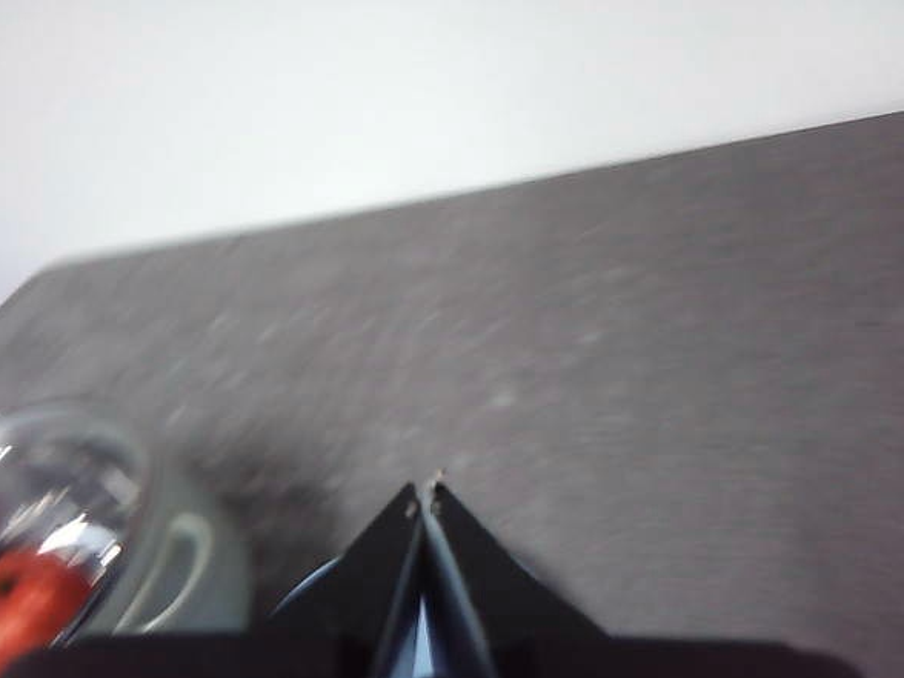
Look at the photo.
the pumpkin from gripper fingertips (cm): 35
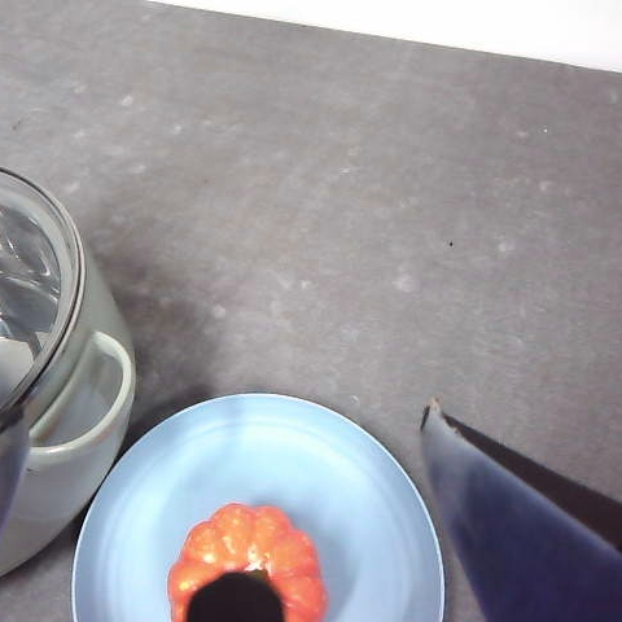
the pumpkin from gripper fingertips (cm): 18
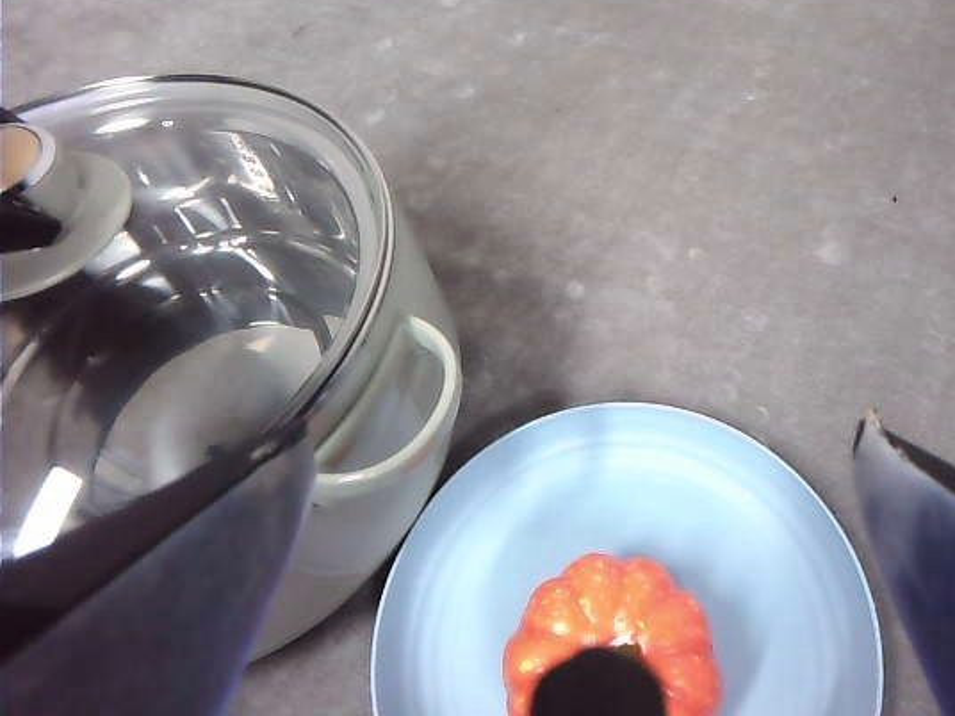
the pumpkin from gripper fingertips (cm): 18
